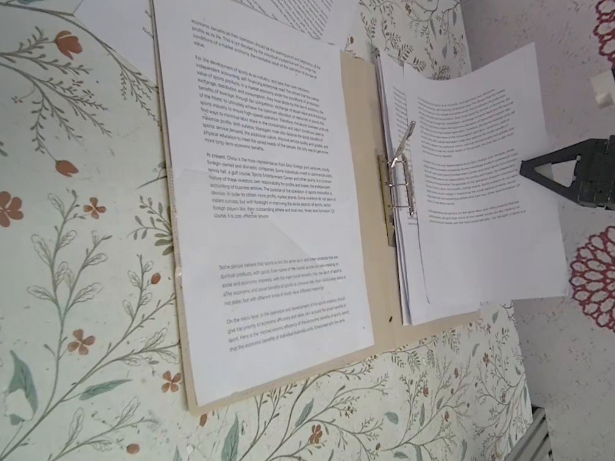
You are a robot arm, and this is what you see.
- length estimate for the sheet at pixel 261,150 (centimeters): 30.1
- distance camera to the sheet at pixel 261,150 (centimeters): 35.1
